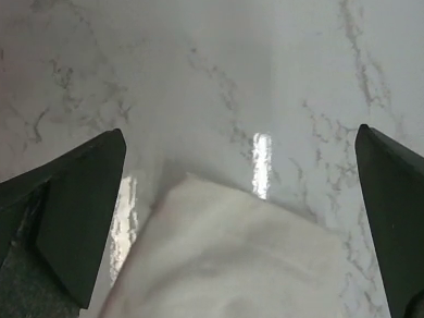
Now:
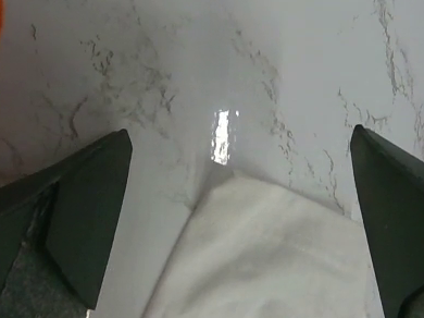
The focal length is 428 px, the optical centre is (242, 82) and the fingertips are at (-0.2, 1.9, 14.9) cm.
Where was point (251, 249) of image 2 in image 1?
[213, 248]
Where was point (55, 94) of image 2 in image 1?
[21, 104]
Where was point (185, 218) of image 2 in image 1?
[145, 216]
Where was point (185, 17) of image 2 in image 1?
[140, 38]
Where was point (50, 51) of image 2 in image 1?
[16, 69]
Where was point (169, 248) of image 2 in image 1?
[129, 244]
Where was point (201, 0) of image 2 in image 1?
[155, 23]
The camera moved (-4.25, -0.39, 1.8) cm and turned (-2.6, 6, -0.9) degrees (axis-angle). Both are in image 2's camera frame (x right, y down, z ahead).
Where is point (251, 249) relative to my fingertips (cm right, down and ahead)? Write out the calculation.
Same point in image 1: (213, 248)
Lens distortion: small
Without the rotation = (213, 248) rotated by (2.6, -6, 0.9) degrees = (166, 227)
Parallax in x = 166 − 251 = -85 px
Pixels from centre = 166 − 242 = -76 px
Depth = (focal length × move right − pixels from centre × move ahead) ÷ parallax = (428 × (-4.25) − (-76) × 1.8) ÷ (-85) = (-1819 − (-136.8)) ÷ (-85) = -1682.2 ÷ (-85) = 19.8 cm
Right of the camera = (x − centre x) × depth ÷ focal length = (251 − 242) × 19.8 ÷ 428 = 0.4 cm
Down from the camera = (y − centre y) × depth ÷ focal length = (249 − 82) × 19.8 ÷ 428 = 7.7 cm
Offset = (right, down, depth) − fingertips = (0.4, 7.7, 19.8) − (-0.2, 1.9, 14.9) = (0.6, 5.8, 4.9) cm
Would closing now pinch that exact spot? no
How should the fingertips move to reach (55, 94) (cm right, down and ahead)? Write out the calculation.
Same point in image 1: (21, 104)
Lens distortion: small
Without the rotation = (21, 104) rotated by (2.6, -6, 0.9) degrees = (-39, 81)
Parallax in x = -39 − 55 = -94 px
Pixels from centre = -39 − 242 = -281 px
Depth = (focal length × move right − pixels from centre × move ahead) ÷ parallax = (428 × (-4.25) − (-281) × 1.8) ÷ (-94) = (-1819 − (-505.8)) ÷ (-94) = -1313.2 ÷ (-94) = 14.0 cm
Right of the camera = (x − centre x) × depth ÷ focal length = (55 − 242) × 14.0 ÷ 428 = -6.1 cm
Down from the camera = (y − centre y) × depth ÷ focal length = (94 − 82) × 14.0 ÷ 428 = 0.4 cm
Offset = (right, down, depth) − fingertips = (-6.1, 0.4, 14.0) − (-0.2, 1.9, 14.9) = (-5.9, -1.5, -0.9) cm
Would closing now pinch that exact spot? no
